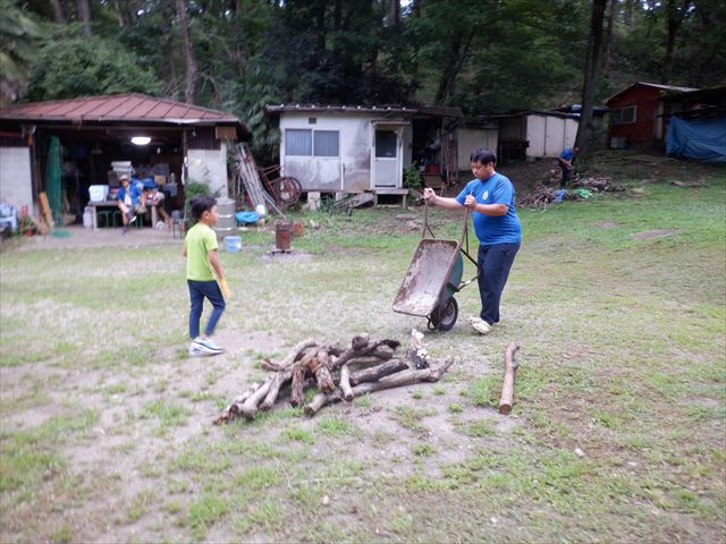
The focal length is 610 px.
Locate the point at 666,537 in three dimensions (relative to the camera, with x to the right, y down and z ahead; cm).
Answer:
(140, 123, 284)

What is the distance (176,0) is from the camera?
82.2 feet

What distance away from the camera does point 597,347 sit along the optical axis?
5.59 m

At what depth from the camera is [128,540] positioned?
286 centimetres

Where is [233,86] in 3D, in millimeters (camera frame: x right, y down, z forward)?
(-4760, -6797, 22469)

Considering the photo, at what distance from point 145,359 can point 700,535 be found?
14.7 ft

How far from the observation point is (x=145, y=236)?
15.2m

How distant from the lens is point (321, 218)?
17.3m

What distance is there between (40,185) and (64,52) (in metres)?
6.09

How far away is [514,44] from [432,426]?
2388 centimetres

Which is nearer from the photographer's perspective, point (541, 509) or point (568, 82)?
point (541, 509)

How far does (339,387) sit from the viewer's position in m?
4.52

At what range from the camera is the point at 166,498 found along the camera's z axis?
3211mm

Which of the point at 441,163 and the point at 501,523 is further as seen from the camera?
the point at 441,163

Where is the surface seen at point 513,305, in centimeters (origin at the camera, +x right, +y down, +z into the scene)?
(185, 41, 753)

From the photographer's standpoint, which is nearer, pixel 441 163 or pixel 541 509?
pixel 541 509

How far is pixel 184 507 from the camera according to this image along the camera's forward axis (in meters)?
3.11

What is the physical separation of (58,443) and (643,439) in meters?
3.63

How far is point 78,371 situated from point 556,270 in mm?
7537

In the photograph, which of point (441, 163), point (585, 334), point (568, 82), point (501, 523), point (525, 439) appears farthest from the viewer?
point (568, 82)

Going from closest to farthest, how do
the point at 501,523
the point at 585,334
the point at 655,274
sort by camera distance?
the point at 501,523 < the point at 585,334 < the point at 655,274

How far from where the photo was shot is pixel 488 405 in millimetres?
4289

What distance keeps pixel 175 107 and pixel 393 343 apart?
14.0 metres
